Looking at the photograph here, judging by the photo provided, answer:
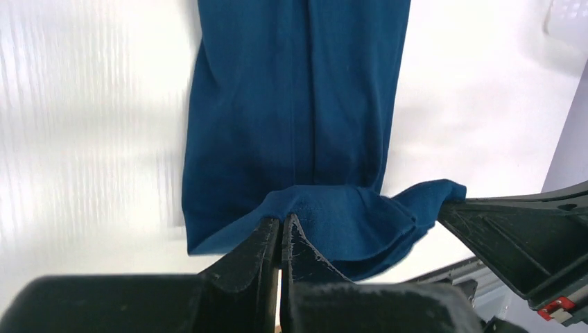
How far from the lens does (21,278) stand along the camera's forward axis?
0.627 ft

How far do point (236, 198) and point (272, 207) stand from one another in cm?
9.0

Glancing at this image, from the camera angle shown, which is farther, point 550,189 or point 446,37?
point 550,189

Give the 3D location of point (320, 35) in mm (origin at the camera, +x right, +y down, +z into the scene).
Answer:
(18, -109, 242)

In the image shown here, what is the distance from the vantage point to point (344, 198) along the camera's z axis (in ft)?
0.604

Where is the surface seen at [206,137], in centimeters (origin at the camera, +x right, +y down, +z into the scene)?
(-6.8, -2.4, 22.0)

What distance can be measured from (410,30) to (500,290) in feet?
1.952

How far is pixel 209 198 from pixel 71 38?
0.434ft

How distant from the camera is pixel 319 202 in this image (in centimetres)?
17.3

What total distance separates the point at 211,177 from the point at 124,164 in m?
0.060

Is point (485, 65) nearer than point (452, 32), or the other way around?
point (452, 32)

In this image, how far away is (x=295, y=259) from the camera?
8.6 centimetres

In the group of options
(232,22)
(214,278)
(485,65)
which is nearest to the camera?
(214,278)

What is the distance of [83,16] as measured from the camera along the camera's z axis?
16.9cm

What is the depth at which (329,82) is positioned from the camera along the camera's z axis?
0.259 m

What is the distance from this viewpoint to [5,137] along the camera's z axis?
16.8 centimetres

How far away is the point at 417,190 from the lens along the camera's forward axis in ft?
0.696

